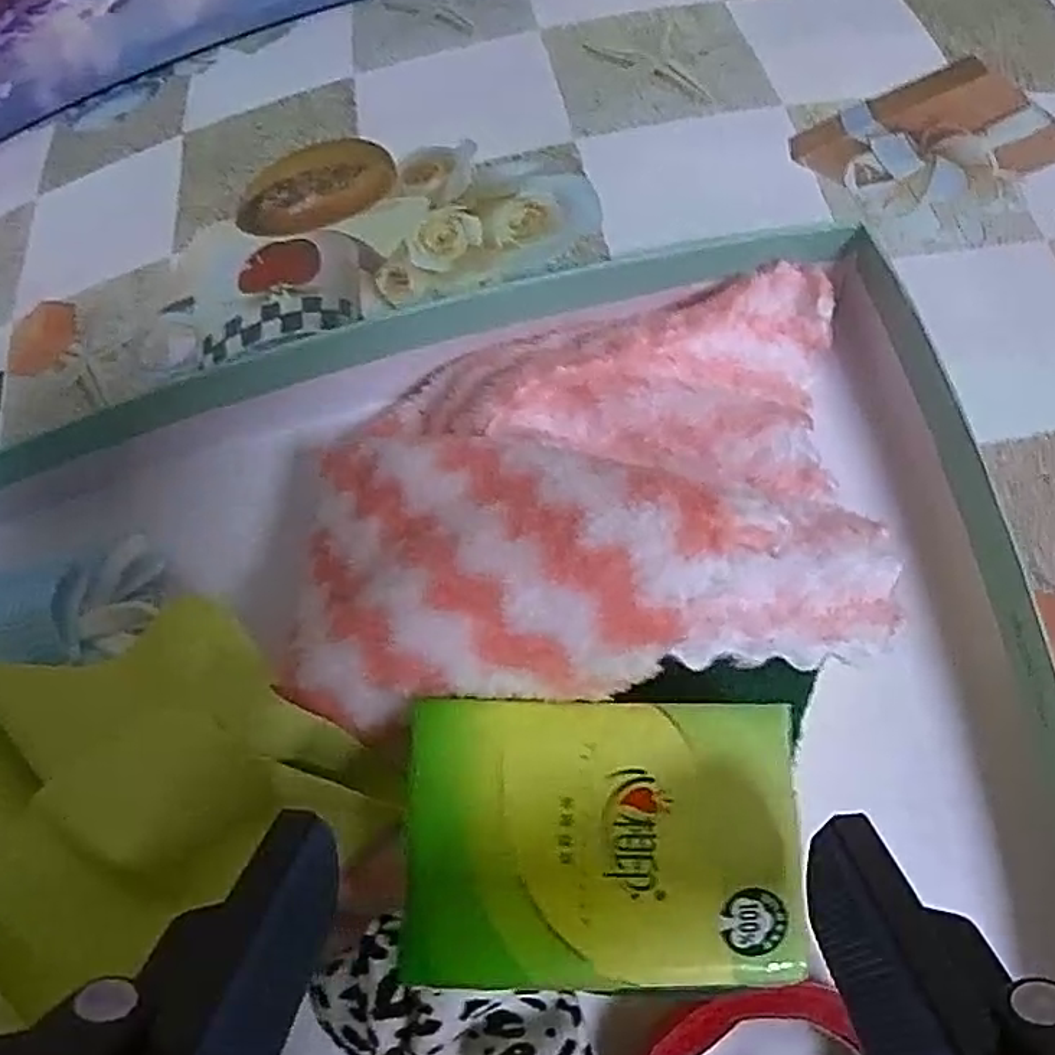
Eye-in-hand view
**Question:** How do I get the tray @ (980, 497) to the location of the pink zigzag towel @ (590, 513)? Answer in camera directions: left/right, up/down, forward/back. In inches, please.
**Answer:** 3.4 inches to the left, 0.3 inches down and 1.7 inches back

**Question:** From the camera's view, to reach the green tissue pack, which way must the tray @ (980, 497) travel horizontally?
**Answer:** left

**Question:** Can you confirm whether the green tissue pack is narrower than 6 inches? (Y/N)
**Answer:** Y

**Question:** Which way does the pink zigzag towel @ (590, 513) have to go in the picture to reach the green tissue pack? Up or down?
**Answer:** down

